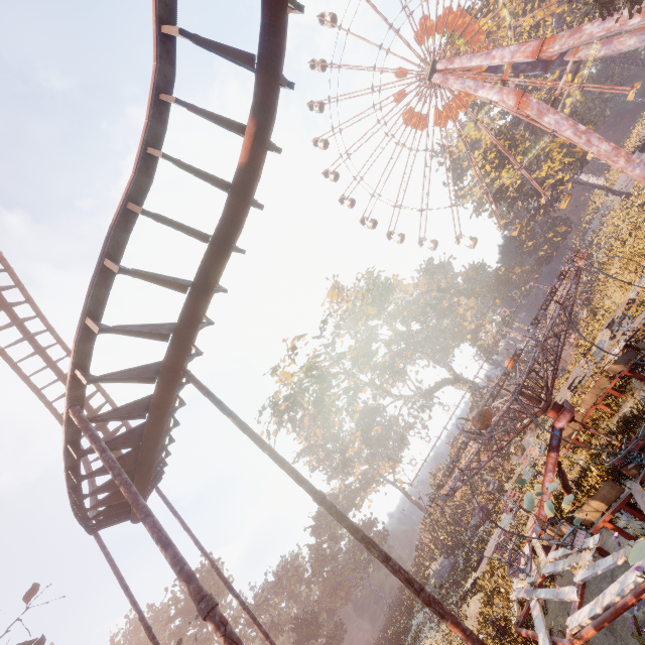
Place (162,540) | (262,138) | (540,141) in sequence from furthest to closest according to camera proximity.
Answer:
(540,141), (262,138), (162,540)

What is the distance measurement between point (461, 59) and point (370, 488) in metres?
65.2

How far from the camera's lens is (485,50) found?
35.6 m

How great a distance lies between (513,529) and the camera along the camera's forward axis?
16516 mm

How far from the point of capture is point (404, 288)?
77.0 m

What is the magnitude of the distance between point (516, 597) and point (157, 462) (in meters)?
10.8

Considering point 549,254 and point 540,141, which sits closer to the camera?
point 549,254

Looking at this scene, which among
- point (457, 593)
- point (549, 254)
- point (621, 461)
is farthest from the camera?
point (549, 254)

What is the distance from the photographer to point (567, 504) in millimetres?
8984

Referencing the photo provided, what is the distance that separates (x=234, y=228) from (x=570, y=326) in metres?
47.2

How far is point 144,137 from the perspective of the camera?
4508mm

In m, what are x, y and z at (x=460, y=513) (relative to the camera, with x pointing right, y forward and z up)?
(15.88, 37.22, -22.04)

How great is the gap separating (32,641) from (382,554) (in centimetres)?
1325

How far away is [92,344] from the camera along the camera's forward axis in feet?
17.1

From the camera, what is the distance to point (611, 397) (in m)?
13.3

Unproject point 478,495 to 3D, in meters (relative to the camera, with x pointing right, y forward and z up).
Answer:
(16.72, 34.62, -18.56)

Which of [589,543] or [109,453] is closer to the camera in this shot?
[109,453]

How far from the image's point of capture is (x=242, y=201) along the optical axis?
512cm

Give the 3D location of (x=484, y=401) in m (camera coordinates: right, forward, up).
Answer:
(20.09, 40.06, -9.83)

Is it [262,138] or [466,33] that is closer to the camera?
[262,138]

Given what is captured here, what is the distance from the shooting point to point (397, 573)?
14.8 feet

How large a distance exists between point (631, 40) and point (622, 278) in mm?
25720

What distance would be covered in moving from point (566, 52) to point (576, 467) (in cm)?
4492
